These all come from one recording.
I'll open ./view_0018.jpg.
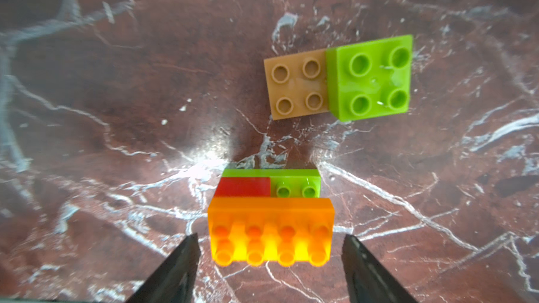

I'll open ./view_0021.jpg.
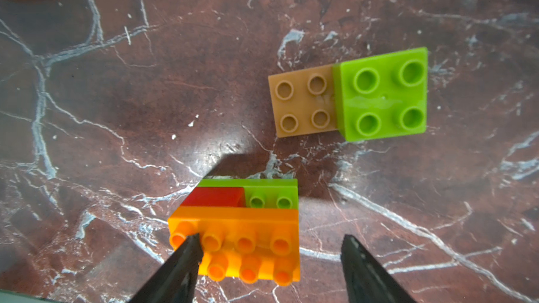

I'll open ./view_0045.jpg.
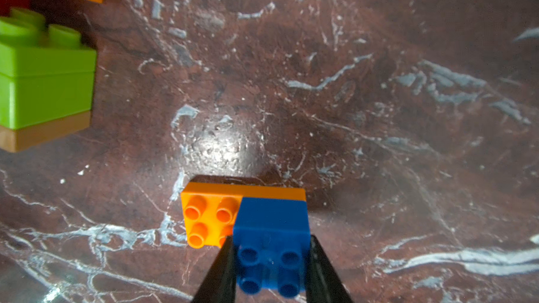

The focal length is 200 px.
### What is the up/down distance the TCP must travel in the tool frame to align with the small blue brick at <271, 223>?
17 mm up

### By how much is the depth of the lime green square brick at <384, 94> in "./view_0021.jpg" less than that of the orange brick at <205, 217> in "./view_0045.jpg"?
24 mm

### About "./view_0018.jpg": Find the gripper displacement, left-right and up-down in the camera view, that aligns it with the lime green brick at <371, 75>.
44 mm right; 69 mm up

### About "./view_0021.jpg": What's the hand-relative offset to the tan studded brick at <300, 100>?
15 mm right; 54 mm up; 37 mm forward

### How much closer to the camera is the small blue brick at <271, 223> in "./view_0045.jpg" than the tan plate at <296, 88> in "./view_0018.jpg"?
24 mm

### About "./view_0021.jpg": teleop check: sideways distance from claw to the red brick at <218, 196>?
29 mm left

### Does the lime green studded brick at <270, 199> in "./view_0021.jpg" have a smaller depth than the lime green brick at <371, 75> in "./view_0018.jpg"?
no

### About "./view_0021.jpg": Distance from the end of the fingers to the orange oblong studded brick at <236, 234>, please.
17 mm

